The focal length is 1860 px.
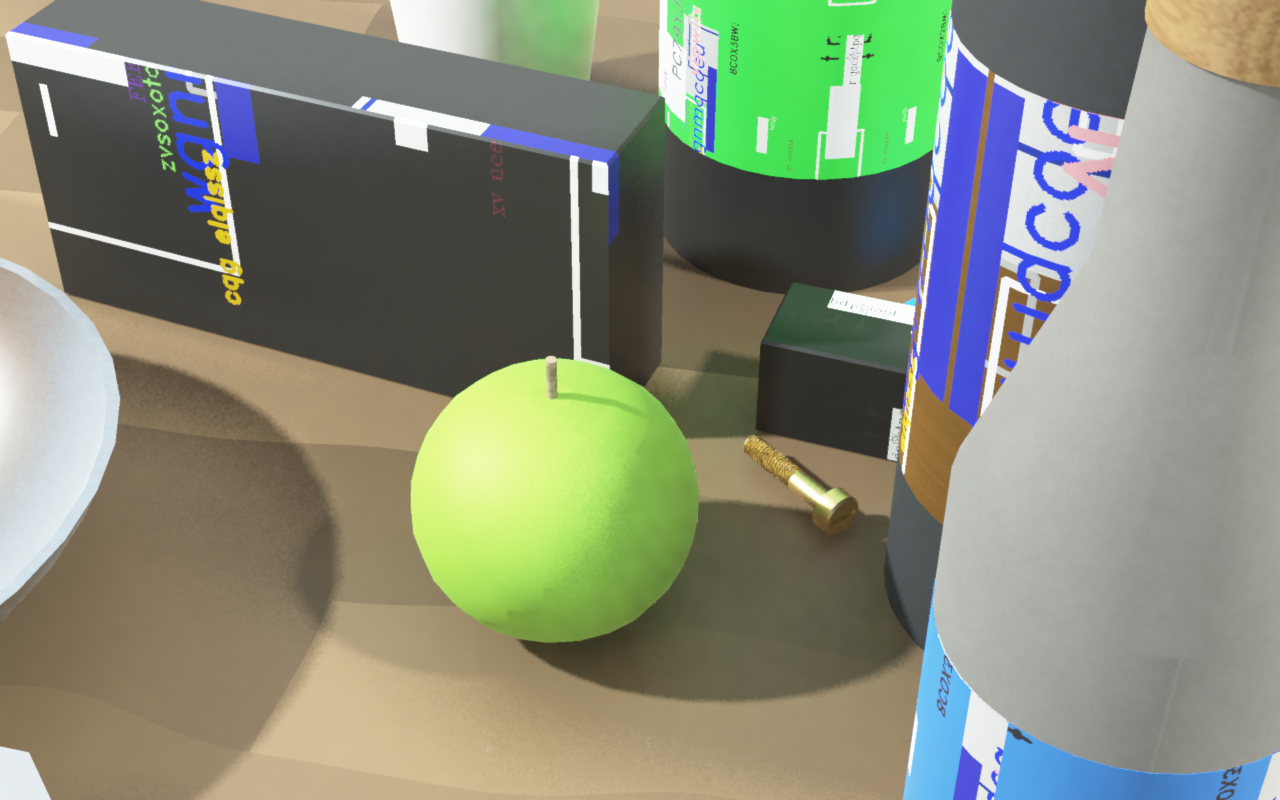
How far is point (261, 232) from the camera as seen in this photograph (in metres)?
0.50

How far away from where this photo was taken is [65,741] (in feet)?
1.35

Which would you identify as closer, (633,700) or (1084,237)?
(1084,237)

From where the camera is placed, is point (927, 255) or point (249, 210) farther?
point (249, 210)

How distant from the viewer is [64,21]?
0.50 m

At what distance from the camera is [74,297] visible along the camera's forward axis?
54.5cm

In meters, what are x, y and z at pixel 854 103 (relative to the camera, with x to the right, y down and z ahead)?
(0.059, -0.081, 0.508)

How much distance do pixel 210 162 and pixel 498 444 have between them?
14.1cm

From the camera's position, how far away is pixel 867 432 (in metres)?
0.48

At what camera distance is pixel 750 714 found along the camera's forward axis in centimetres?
41.9

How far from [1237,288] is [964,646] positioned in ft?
0.23

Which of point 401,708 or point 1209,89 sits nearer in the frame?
point 1209,89

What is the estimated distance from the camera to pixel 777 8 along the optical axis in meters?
0.49

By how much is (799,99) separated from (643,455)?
0.473 ft

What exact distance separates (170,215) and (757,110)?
0.537ft

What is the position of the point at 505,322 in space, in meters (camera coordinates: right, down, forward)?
(-0.035, -0.020, 0.484)

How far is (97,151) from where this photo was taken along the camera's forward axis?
0.51 m
